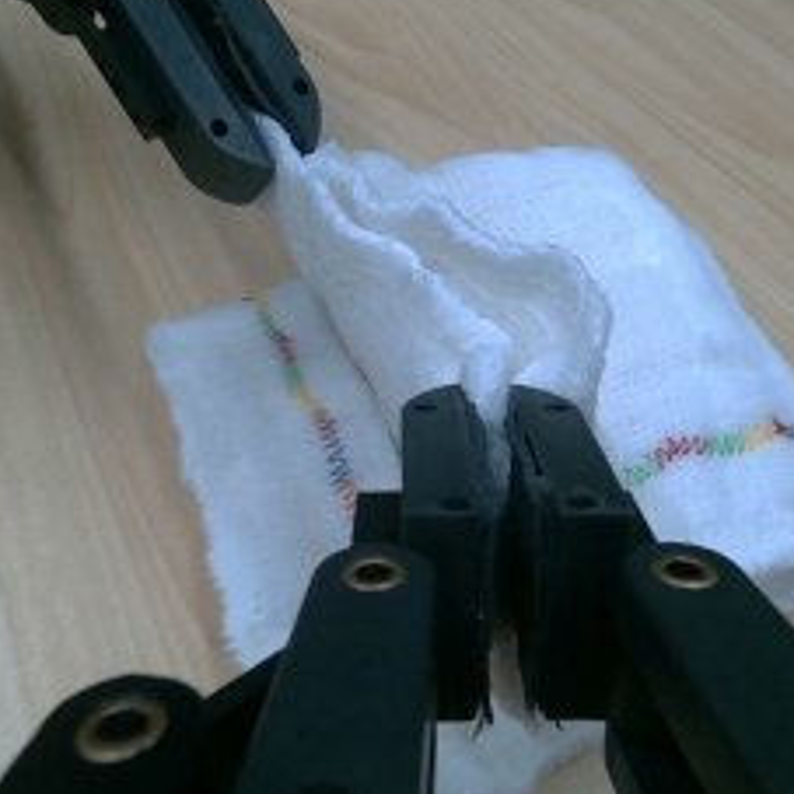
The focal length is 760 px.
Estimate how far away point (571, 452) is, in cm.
8.1
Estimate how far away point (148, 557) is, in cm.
16.6
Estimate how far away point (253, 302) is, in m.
0.20
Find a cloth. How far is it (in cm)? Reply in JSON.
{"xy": [501, 271], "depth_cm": 10.9}
